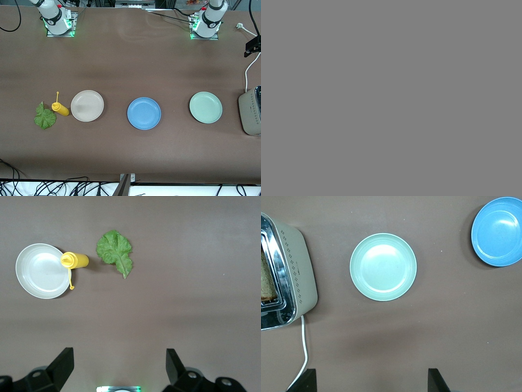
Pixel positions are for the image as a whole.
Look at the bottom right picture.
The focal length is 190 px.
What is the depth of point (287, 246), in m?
0.420
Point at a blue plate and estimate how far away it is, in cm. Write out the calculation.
Pixel: (503, 232)
Endpoints: (503, 197), (503, 266)
Apparent size = 266 - 197 = 69 px
Real size ≈ 20.0 cm
Depth = focal length · real size / apparent size = 190 · 20.0 / 69 = 55.1 cm
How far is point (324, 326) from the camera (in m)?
0.609
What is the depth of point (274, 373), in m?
0.629
